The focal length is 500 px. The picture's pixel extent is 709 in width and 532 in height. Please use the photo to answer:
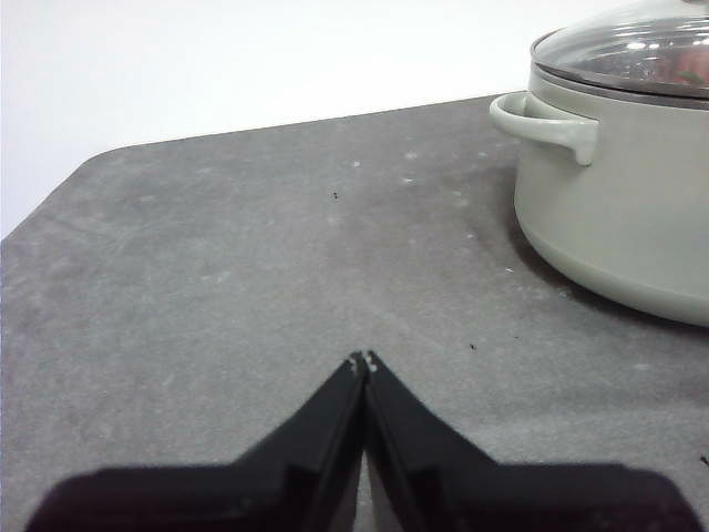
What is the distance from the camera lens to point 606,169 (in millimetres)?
266

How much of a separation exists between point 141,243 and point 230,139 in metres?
0.303

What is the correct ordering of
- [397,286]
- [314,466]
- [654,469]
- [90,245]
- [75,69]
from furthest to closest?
1. [75,69]
2. [90,245]
3. [397,286]
4. [654,469]
5. [314,466]

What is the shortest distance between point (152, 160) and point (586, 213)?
59.4cm

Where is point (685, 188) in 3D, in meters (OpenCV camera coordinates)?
(0.154, -0.037, 0.242)

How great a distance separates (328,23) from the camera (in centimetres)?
70.8

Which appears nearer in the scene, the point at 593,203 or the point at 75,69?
the point at 593,203

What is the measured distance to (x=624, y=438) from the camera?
9.48 inches

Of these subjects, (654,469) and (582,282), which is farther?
(582,282)

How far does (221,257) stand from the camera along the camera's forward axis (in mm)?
438

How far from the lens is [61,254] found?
477 mm

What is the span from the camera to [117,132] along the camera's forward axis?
0.743m

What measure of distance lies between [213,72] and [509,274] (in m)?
0.554

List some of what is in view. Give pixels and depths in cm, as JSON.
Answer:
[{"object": "pot", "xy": [620, 201], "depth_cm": 26.6}]

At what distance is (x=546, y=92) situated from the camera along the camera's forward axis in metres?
0.293

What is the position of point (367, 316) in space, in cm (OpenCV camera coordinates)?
(0.3, 3.4, 34.5)

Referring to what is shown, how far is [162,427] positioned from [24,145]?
646mm

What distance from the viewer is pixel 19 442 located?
284 mm
